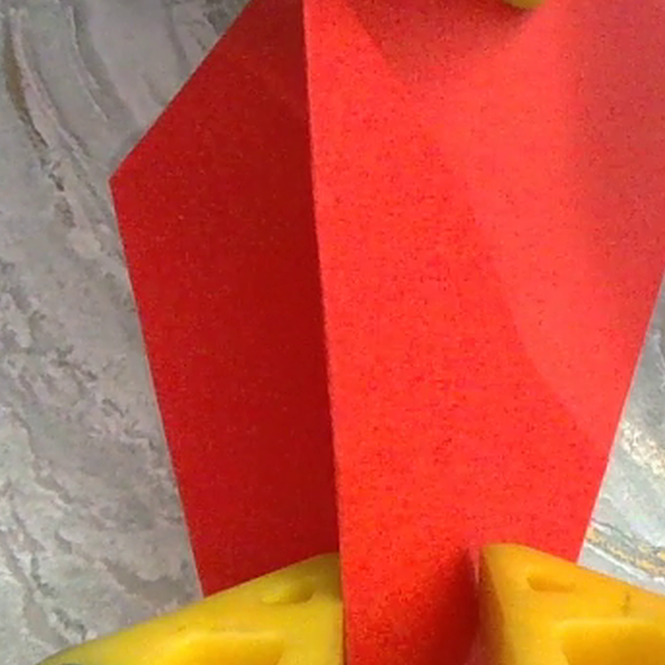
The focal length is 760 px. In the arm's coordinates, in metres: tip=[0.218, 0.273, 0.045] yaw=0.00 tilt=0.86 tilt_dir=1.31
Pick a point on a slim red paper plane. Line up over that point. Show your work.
Slim red paper plane: at (402, 210)
Going straight down, the gripper lands at: (424, 586)
Error right in the image ≈ -0.008 m
Error up in the image ≈ 0.041 m
Image right, in the arm's axes = (cos(yaw), sin(yaw)) = (cos(0.00), sin(0.00)) = (1.000, 0.000)
Image up, in the arm's axes = (-sin(yaw), cos(yaw)) = (0.000, 1.000)
Move = error right × image right + error up × image up = -0.008 × (1.000, 0.000) + 0.041 × (0.000, 1.000) = (-0.008, 0.041) m
New position = tip + move = (0.218, 0.273) + (-0.008, 0.041) = (0.210, 0.314) m
Distance to move = √((-0.008)² + 0.041²) = 0.042 m
Lined up already (within 0.02 m)? 0.042 ≥ 0.02, so no
